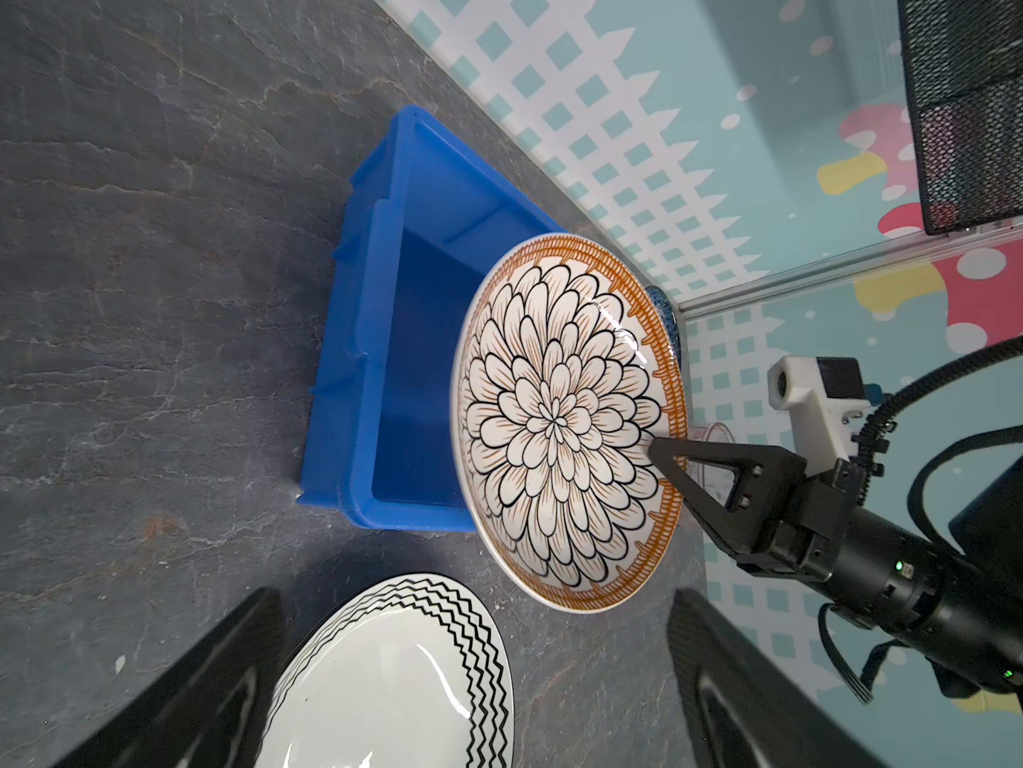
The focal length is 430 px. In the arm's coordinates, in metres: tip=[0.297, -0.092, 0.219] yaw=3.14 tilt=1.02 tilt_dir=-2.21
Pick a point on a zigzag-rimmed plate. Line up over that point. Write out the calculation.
Zigzag-rimmed plate: pixel (395, 689)
Spot straight below the gripper: (201, 553)
Gap right in the picture: about 0.123 m
Gap up in the picture: about -0.087 m
Picture right, in the arm's axes = (cos(yaw), sin(yaw)) = (cos(3.14), sin(3.14)) = (-1.000, 0.002)
Picture up, in the arm's axes = (-sin(yaw), cos(yaw)) = (-0.002, -1.000)
Move = gap right * picture right + gap up * picture up = 0.123 * (-1.000, 0.002) + (-0.087) * (-0.002, -1.000) = (-0.123, 0.087) m
New position = tip + move = (0.297, -0.092) + (-0.123, 0.087) = (0.174, -0.005) m
Distance to move = sqrt((-0.123)^2 + 0.087^2) = 0.151 m
Lined up already (within 0.02 m)? 0.151 >= 0.02, so no
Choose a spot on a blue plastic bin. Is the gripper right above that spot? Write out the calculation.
Blue plastic bin: pixel (437, 214)
Spot straight below the gripper: (201, 553)
Gap right in the picture: about 0.126 m
Gap up in the picture: about 0.241 m
Picture right, in the arm's axes = (cos(yaw), sin(yaw)) = (cos(3.14), sin(3.14)) = (-1.000, 0.002)
Picture up, in the arm's axes = (-sin(yaw), cos(yaw)) = (-0.002, -1.000)
Move = gap right * picture right + gap up * picture up = 0.126 * (-1.000, 0.002) + 0.241 * (-0.002, -1.000) = (-0.126, -0.241) m
New position = tip + move = (0.297, -0.092) + (-0.126, -0.241) = (0.171, -0.333) m
Distance to move = sqrt((-0.126)^2 + (-0.241)^2) = 0.272 m
Lined up (within 0.02 m)? 0.272 >= 0.02, so no
